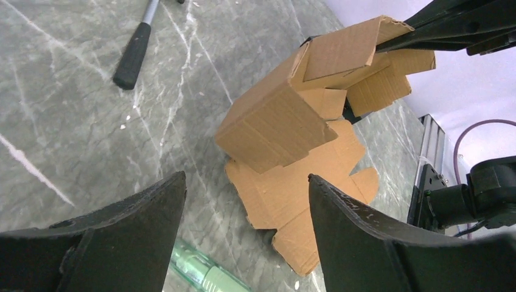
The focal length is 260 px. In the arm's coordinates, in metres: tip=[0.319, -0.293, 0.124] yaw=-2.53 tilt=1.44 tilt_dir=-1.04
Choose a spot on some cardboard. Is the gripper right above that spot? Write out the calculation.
Cardboard: pixel (273, 191)
Going straight down, the gripper lands at: (185, 220)
Offset right in the image ≈ 0.075 m
Offset up in the image ≈ 0.033 m
Image right, in the arm's axes = (cos(yaw), sin(yaw)) = (cos(-2.53), sin(-2.53)) = (-0.819, -0.574)
Image up, in the arm's axes = (-sin(yaw), cos(yaw)) = (0.574, -0.819)
Move = offset right × image right + offset up × image up = 0.075 × (-0.819, -0.574) + 0.033 × (0.574, -0.819) = (-0.042, -0.070) m
Target = tip + move = (0.319, -0.293) + (-0.042, -0.070) = (0.277, -0.363) m
Length of the move = √((-0.042)² + (-0.070)²) = 0.082 m
Lined up (within 0.02 m)? 0.082 ≥ 0.02, so no
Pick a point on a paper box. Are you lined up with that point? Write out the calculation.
Paper box: pixel (273, 128)
Going straight down, the gripper lands at: (185, 220)
Offset right in the image ≈ 0.020 m
Offset up in the image ≈ 0.043 m
Image right, in the arm's axes = (cos(yaw), sin(yaw)) = (cos(-2.53), sin(-2.53)) = (-0.819, -0.574)
Image up, in the arm's axes = (-sin(yaw), cos(yaw)) = (0.574, -0.819)
Move = offset right × image right + offset up × image up = 0.020 × (-0.819, -0.574) + 0.043 × (0.574, -0.819) = (0.008, -0.047) m
Target = tip + move = (0.319, -0.293) + (0.008, -0.047) = (0.327, -0.340) m
Length of the move = √(0.008² + (-0.047)²) = 0.048 m
Lined up (within 0.02 m)? 0.048 ≥ 0.02, so no
